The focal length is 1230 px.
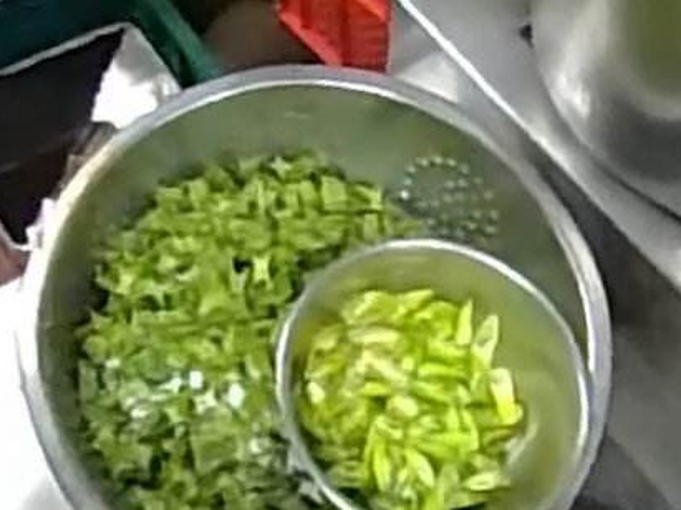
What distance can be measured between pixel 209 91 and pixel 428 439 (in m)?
0.248

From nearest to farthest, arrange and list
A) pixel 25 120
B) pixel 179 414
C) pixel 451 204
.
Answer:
pixel 179 414
pixel 451 204
pixel 25 120

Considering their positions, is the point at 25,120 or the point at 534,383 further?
the point at 25,120

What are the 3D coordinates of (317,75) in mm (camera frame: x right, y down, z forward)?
(-15, -113, 770)

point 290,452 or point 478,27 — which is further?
point 478,27

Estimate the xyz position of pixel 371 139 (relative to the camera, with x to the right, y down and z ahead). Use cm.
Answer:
(2.0, -7.4, 79.2)

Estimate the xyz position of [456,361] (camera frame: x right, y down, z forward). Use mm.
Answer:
(67, 61, 729)

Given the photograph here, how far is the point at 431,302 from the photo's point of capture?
2.421ft

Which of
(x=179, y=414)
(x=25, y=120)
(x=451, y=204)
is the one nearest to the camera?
(x=179, y=414)

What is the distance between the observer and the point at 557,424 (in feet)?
2.455

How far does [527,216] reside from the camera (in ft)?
2.529

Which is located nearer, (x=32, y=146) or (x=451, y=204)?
(x=451, y=204)

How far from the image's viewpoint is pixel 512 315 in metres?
0.758

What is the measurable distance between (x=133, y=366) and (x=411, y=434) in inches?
6.46

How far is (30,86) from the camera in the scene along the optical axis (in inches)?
52.90

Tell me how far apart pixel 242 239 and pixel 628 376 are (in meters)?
0.271

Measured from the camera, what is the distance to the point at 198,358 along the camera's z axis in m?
0.713

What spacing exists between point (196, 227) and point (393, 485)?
0.194m

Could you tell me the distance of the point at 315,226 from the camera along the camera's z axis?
76.5 centimetres

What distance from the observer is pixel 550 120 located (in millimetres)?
852

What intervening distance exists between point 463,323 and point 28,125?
2.534ft

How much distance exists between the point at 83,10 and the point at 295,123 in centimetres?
86.9

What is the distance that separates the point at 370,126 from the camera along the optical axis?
785 millimetres
